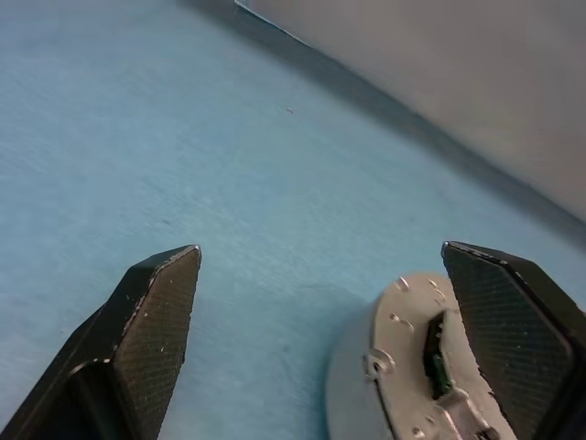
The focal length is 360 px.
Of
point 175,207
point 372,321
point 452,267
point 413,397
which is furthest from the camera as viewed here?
point 175,207

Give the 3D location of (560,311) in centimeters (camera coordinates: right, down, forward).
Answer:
(4.9, 1.5, 6.4)

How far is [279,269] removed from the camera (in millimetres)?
224

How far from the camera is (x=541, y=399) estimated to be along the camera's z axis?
6.5 centimetres

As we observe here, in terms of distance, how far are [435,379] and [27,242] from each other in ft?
0.60

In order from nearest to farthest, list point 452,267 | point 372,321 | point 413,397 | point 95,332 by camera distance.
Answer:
point 95,332, point 452,267, point 413,397, point 372,321

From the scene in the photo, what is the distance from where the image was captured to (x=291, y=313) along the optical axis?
8.11 inches

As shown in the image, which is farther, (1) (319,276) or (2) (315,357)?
(1) (319,276)

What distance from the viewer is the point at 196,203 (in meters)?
0.23

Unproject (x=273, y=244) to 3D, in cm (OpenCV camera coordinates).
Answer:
(-1.2, 1.2, 23.6)

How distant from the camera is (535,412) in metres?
0.07

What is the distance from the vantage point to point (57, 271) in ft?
0.52

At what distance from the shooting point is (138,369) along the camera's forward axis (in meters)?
0.07

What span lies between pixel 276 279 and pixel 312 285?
25 mm

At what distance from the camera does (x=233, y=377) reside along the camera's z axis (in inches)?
6.49

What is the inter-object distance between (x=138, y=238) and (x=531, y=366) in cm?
17.7

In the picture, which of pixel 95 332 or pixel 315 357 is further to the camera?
pixel 315 357

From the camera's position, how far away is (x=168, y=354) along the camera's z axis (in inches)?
3.15

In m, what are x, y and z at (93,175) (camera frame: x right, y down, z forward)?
(-0.113, -0.028, 0.204)

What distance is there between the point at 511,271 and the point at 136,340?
7.5 centimetres
